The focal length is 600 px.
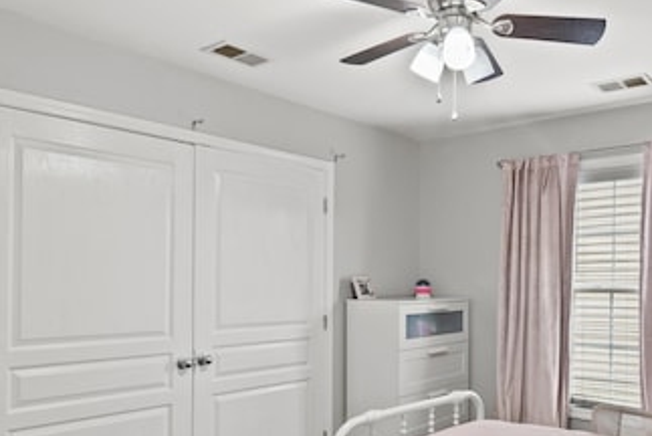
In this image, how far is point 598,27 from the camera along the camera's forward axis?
192cm

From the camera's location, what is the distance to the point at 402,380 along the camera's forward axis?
366cm

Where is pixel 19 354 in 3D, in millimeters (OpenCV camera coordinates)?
(-1260, 593, 2757)

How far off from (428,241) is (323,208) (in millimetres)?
977

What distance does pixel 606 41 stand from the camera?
2.67 meters

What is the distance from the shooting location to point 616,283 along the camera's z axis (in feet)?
11.4

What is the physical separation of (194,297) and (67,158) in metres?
0.87

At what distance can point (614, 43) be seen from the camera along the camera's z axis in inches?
105

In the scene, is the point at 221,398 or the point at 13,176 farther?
the point at 221,398

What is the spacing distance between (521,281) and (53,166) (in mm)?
2665

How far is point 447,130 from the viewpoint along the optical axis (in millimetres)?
4345

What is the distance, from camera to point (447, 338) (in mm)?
3972

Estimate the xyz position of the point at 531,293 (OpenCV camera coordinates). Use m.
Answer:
(1.34, 0.49, 3.72)

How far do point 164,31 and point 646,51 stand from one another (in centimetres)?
220

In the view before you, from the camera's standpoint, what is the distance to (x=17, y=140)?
9.36ft

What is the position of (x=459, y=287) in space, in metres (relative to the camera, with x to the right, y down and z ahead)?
(0.98, 0.51, 4.27)

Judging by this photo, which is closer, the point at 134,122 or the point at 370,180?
the point at 134,122

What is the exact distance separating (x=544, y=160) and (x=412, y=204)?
111 cm

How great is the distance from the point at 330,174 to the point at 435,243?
1008 millimetres

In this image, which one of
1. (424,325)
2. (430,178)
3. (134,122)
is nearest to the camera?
(134,122)

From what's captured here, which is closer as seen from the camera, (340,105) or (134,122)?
(134,122)

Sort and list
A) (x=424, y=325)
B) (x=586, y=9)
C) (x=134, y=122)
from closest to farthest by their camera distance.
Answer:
(x=586, y=9), (x=134, y=122), (x=424, y=325)

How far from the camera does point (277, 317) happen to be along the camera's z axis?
12.0 feet
